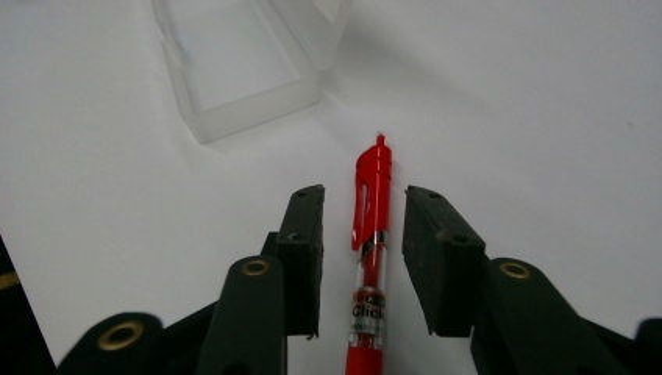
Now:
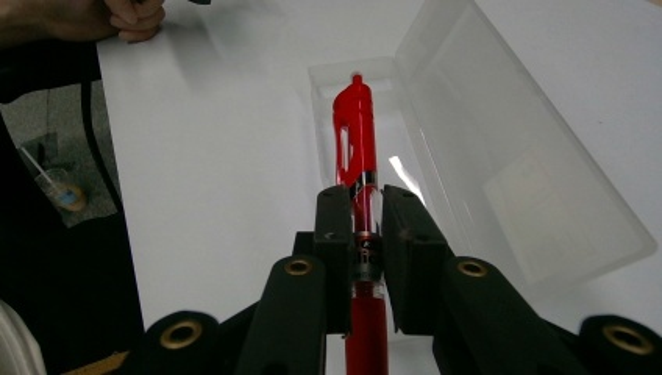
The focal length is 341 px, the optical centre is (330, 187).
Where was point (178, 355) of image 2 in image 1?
on the gripper
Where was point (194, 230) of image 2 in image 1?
[34, 104]
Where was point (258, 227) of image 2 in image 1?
[105, 87]
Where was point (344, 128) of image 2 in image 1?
moved
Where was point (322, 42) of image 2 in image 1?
out of view
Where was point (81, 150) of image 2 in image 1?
out of view
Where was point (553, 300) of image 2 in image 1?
[384, 72]
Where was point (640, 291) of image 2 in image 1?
[451, 50]
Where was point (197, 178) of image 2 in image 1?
[33, 66]
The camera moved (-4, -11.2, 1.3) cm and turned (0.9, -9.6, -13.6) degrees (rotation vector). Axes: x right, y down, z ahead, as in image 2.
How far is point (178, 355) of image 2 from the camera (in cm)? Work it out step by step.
Same point in image 1: it moves with the camera, so can't triangulate
Depth ~ 5.0 cm
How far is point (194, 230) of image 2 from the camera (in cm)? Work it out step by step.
Same point in image 1: (34, 104)
Lens distortion: small
Corrected for the turn = (34, 104) rotated by (-0.9, 9.6, 13.6) degrees = (146, 65)
Parallax in y = 65 - 230 = -165 px
Pixels from centre = 65 - 187 = -122 px
Depth = (focal length * move down - pixels from centre * move ahead) / parallax = (341 * (-11.2) - (-122) * 1.3) / (-165) = (-3819.2 - (-158.6)) / (-165) = -3660.6 / (-165) = 22.2 cm
